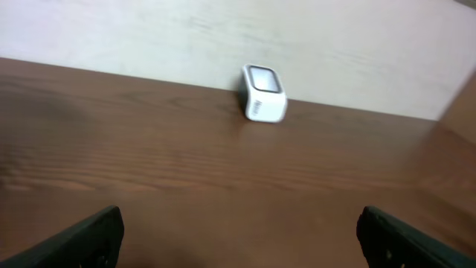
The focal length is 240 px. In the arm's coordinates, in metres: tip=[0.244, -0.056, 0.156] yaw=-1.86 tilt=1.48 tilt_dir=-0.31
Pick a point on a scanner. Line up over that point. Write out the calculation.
Scanner: pixel (263, 93)
Where the gripper would land: below the image
Offset right in the image ≈ 0.076 m
Offset up in the image ≈ 0.401 m
Image right, in the arm's axes = (cos(yaw), sin(yaw)) = (cos(-1.86), sin(-1.86)) = (-0.285, -0.958)
Image up, in the arm's axes = (-sin(yaw), cos(yaw)) = (0.958, -0.285)
Move = offset right × image right + offset up × image up = 0.076 × (-0.285, -0.958) + 0.401 × (0.958, -0.285) = (0.362, -0.187) m
Target = tip + move = (0.244, -0.056) + (0.362, -0.187) = (0.606, -0.243) m
Length of the move = √(0.362² + (-0.187)²) = 0.407 m
Lined up already (within 0.02 m)? 0.407 ≥ 0.02, so no
